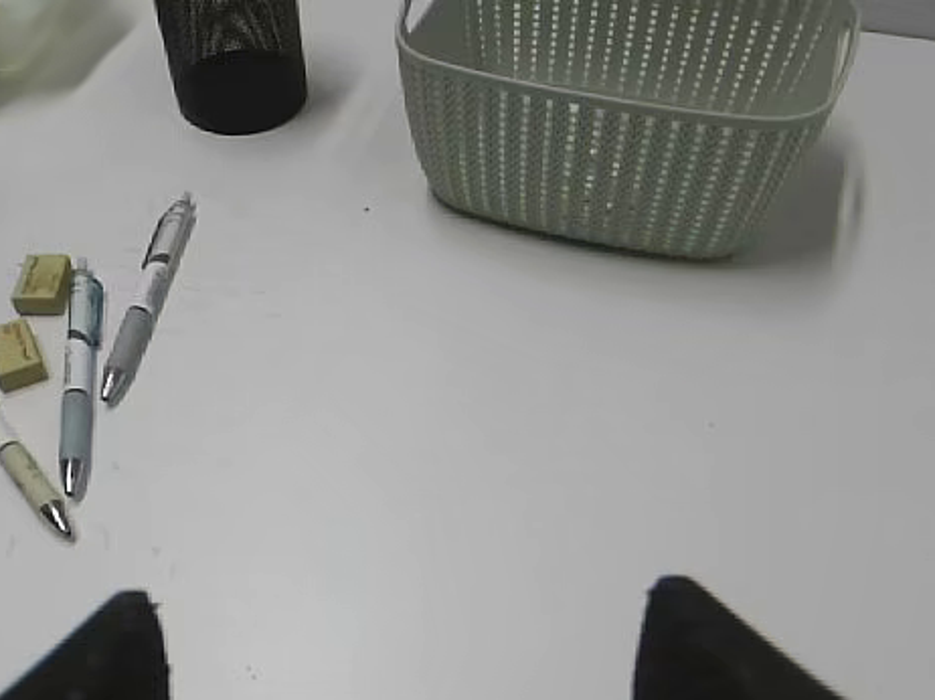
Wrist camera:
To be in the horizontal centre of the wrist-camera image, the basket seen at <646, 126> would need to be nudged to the left.
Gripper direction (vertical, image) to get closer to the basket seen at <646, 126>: up.
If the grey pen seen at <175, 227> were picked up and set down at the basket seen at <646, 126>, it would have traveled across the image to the right.
